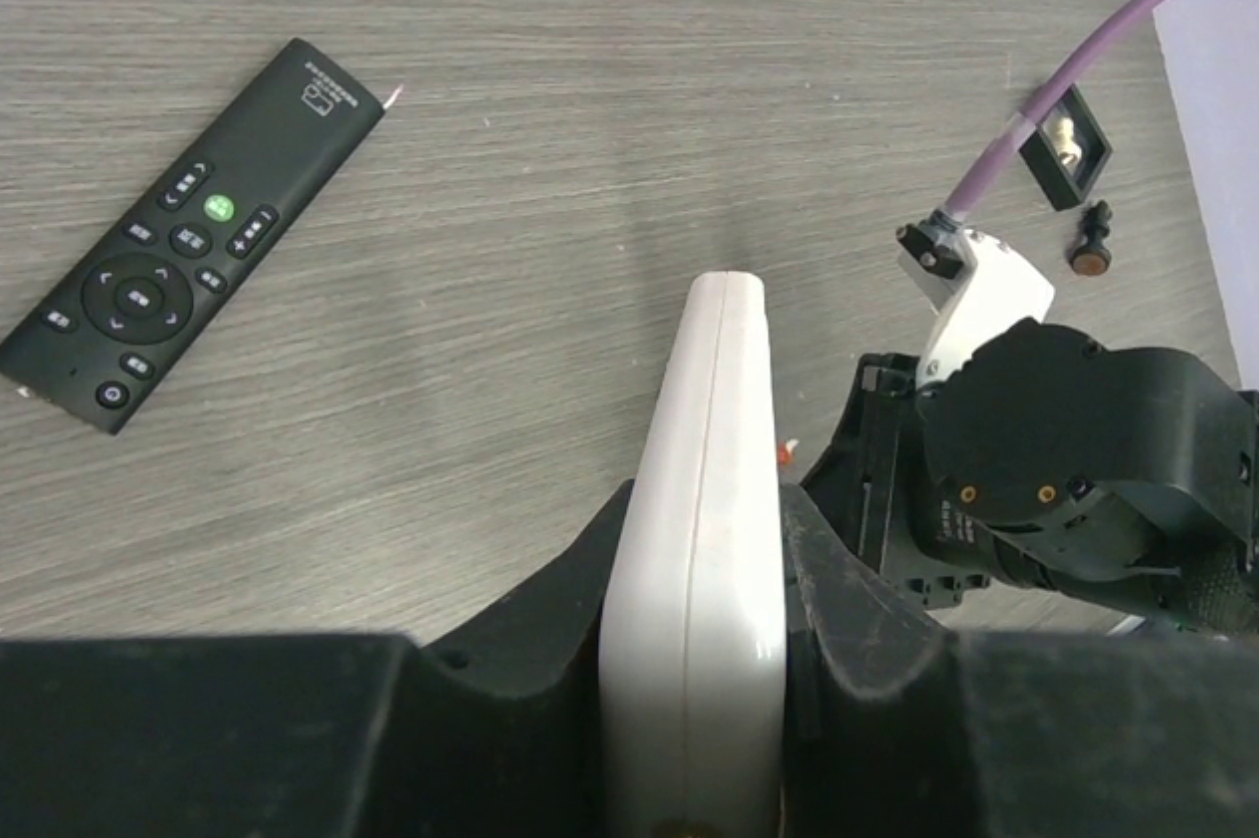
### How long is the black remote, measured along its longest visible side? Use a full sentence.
In real life, the black remote is about 5.8 inches long.

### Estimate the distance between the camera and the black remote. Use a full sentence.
From the viewpoint of this photo, the black remote is 10.5 inches away.

